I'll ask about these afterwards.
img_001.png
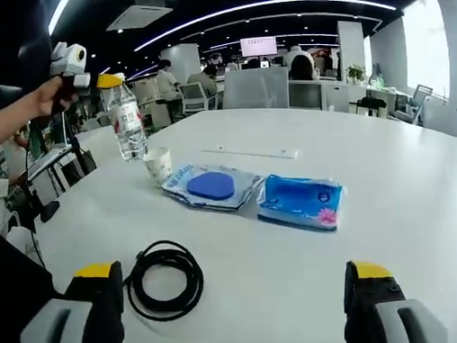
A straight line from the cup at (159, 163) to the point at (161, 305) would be 31.1 centimeters long.
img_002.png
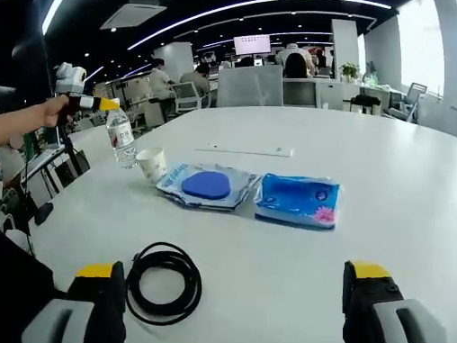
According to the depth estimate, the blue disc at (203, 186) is 39.6 centimeters from the camera.
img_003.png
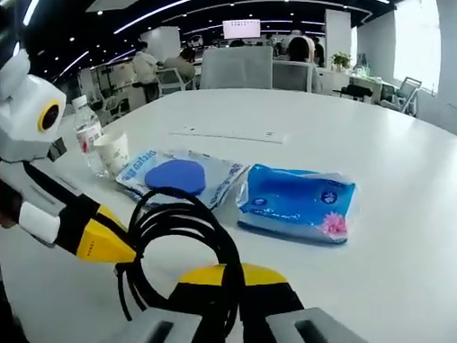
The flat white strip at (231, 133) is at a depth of 46.2 centimeters.
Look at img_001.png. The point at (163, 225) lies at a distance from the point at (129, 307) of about 17.5 centimeters.
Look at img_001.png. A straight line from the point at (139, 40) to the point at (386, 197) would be 567.7 centimeters long.
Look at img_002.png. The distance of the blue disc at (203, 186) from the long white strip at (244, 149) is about 21.8 centimeters.
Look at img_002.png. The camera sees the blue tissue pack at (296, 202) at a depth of 30.0 centimeters.
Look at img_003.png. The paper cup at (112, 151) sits 29.9 centimeters from the camera.
